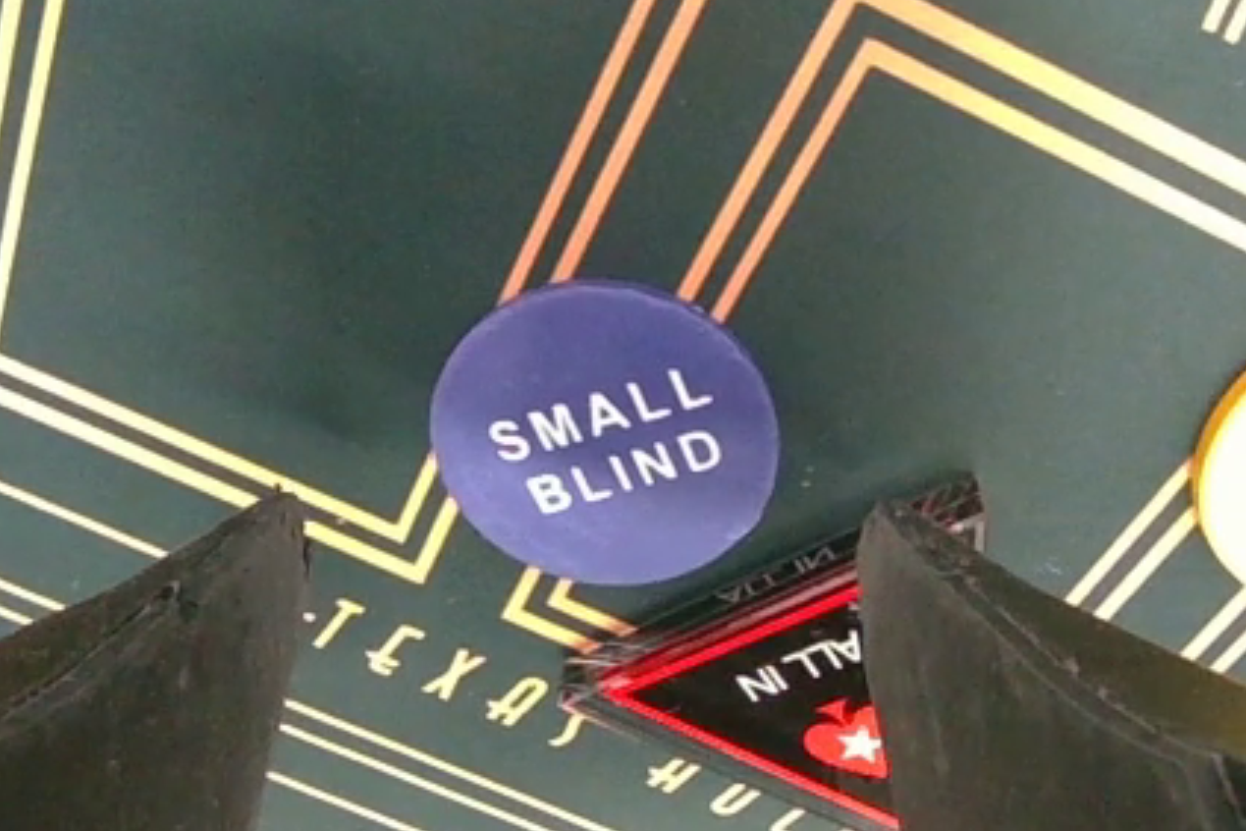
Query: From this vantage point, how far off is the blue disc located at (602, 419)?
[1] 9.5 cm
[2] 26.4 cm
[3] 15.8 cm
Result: [3] 15.8 cm
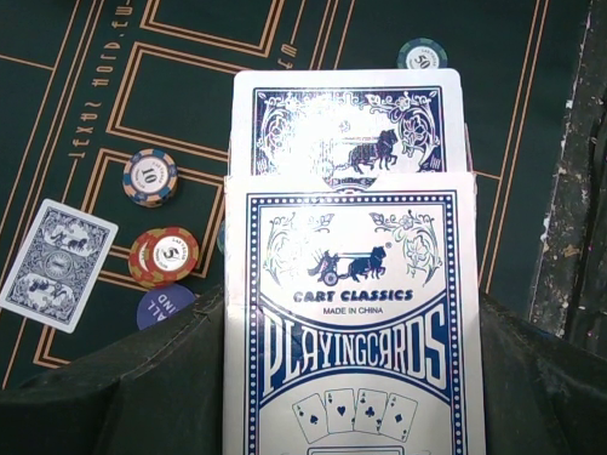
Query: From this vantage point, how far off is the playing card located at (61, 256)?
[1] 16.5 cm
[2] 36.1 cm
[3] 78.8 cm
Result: [2] 36.1 cm
